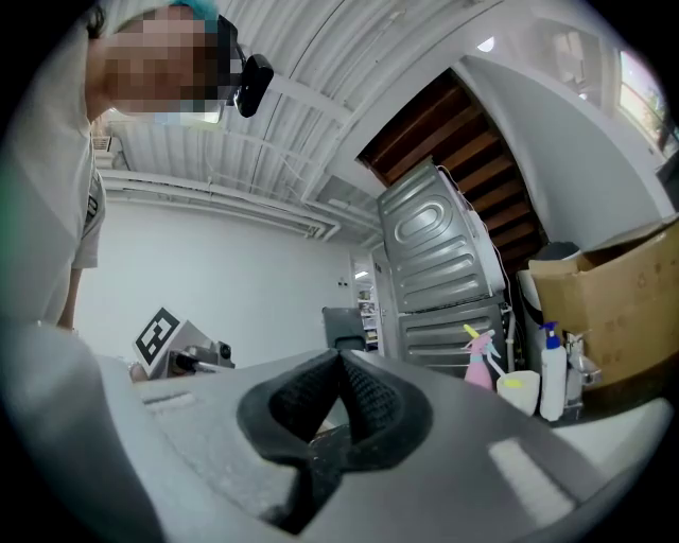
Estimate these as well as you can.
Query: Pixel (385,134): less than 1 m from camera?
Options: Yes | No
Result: No
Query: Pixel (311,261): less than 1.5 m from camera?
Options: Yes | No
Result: No
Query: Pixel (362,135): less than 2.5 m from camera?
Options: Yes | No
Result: Yes
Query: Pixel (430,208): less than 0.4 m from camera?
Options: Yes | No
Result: No
